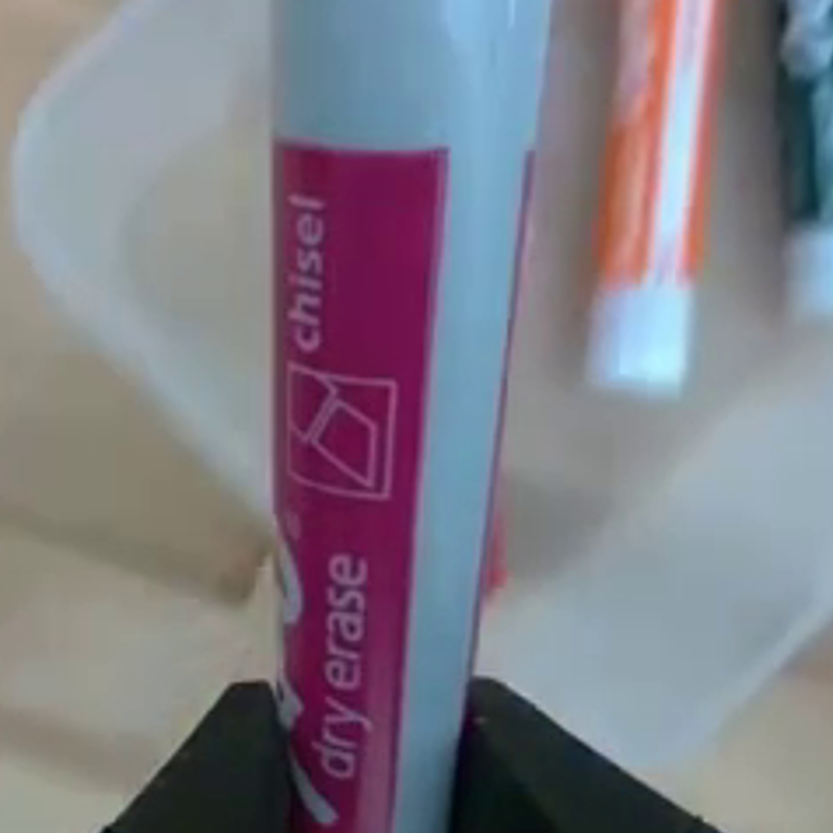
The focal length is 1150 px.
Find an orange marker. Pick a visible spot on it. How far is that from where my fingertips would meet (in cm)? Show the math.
Where the fingertips would meet: at (389, 750), depth ≈ 10.9 cm
Orange marker: at (670, 183), depth ≈ 20.6 cm
Ahead = object depth - fingertip depth = 20.6 - 10.9 = 9.7 cm
Right of the fingertips ≈ 6.1 cm
Down from the fingertips ≈ -8.6 cm
Distance = √(ahead² + right² + down²) = √(9.7² + 6.1² + (-8.6)²) = 14.3 cm
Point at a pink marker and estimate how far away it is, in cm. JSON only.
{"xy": [411, 1], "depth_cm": 6.8}
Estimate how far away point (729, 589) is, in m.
0.231
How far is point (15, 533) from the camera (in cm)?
21.8
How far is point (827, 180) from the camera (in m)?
0.205
